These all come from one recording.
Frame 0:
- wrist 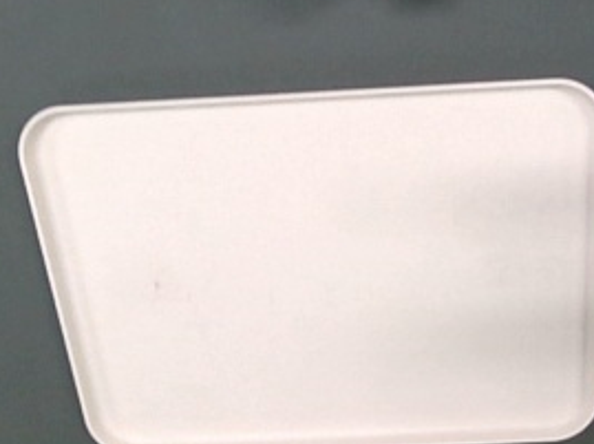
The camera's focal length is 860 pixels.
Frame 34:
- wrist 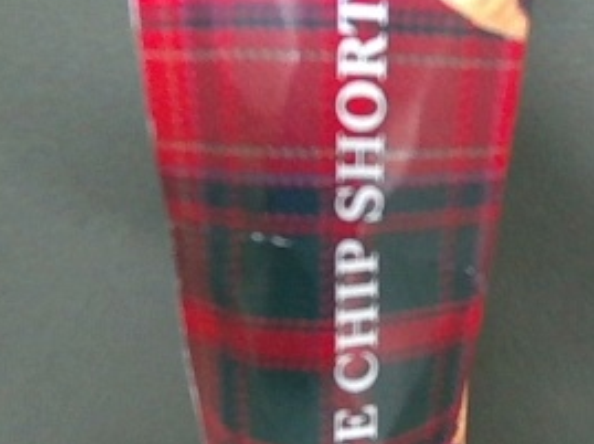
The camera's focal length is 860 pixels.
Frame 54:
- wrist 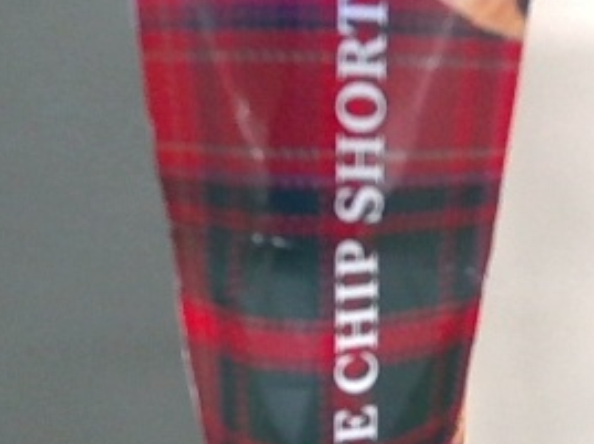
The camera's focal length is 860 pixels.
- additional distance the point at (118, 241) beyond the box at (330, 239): 25.5 cm
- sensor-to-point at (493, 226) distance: 7.9 cm
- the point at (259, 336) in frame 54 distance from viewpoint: 7.6 cm
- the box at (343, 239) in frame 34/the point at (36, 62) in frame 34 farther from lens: The point at (36, 62) in frame 34
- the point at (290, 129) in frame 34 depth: 7.0 cm
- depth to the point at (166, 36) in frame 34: 7.2 cm
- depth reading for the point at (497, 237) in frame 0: 55.0 cm
